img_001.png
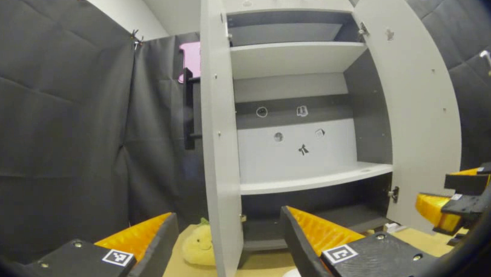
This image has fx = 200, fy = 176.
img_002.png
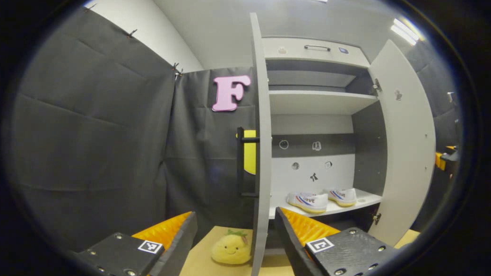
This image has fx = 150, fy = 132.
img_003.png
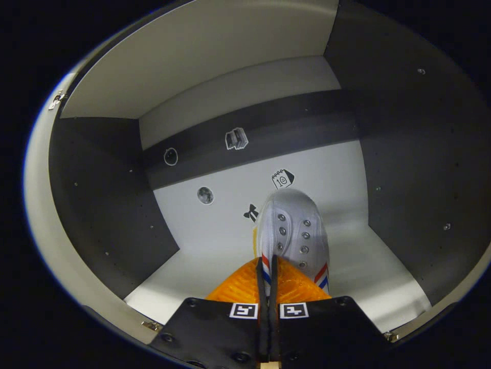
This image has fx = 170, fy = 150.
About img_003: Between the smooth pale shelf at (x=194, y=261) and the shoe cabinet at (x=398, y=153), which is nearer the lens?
Out of the shoe cabinet at (x=398, y=153) and the smooth pale shelf at (x=194, y=261), closest to the camera is the shoe cabinet.
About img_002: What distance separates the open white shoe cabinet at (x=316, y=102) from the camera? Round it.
From where the picture was taken, the open white shoe cabinet at (x=316, y=102) is about 0.58 m away.
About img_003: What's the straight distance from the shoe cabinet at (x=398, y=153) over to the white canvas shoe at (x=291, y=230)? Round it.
A string stretched from the shoe cabinet at (x=398, y=153) to the white canvas shoe at (x=291, y=230) would measure 0.17 m.
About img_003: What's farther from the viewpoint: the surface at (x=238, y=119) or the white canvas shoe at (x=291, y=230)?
Between the white canvas shoe at (x=291, y=230) and the surface at (x=238, y=119), the one that lies farther from the camera is the surface at (x=238, y=119).
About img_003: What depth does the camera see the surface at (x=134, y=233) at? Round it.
Looking through the camera, the surface at (x=134, y=233) is about 0.28 m away.
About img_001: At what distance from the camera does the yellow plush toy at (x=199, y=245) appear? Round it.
The yellow plush toy at (x=199, y=245) sits 0.48 m from the camera.
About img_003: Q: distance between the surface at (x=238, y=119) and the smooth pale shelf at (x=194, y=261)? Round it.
Going straight from the surface at (x=238, y=119) to the smooth pale shelf at (x=194, y=261) covers 0.36 m.
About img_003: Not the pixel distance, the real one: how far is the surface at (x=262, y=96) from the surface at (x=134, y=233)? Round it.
The Euclidean distance from the surface at (x=262, y=96) to the surface at (x=134, y=233) measures 0.41 m.
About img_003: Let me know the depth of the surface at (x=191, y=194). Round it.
From where the picture was taken, the surface at (x=191, y=194) is about 0.35 m away.
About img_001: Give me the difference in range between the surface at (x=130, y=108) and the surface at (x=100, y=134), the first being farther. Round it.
The depth offset of the surface at (x=130, y=108) relative to the surface at (x=100, y=134) is 0.24 m.
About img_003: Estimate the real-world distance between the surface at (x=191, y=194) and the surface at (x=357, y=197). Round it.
A straight line from the surface at (x=191, y=194) to the surface at (x=357, y=197) would be 0.35 m long.
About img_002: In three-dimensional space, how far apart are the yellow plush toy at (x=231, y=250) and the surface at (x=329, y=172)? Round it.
Between the yellow plush toy at (x=231, y=250) and the surface at (x=329, y=172), the distance is 0.66 m.
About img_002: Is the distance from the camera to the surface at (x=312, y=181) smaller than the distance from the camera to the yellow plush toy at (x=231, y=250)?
No
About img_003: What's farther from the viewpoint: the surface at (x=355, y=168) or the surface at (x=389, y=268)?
Measured from the camera, the farther of the surface at (x=355, y=168) and the surface at (x=389, y=268) is the surface at (x=355, y=168).
